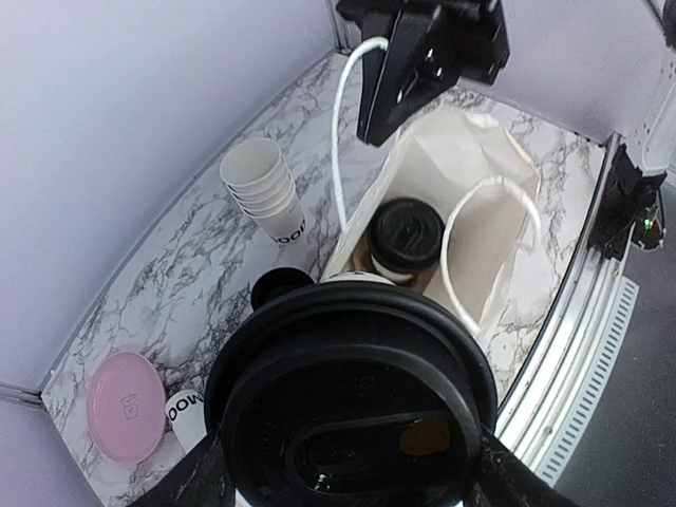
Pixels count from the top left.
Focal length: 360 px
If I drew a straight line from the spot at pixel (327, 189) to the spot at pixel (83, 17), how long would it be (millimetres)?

about 527 mm

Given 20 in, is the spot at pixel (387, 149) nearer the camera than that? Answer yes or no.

no

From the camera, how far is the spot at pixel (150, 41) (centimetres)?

about 48.4 cm

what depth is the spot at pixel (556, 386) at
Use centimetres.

about 41.7 cm

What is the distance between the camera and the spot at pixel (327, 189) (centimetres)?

about 62.8 cm

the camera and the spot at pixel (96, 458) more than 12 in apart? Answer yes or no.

yes

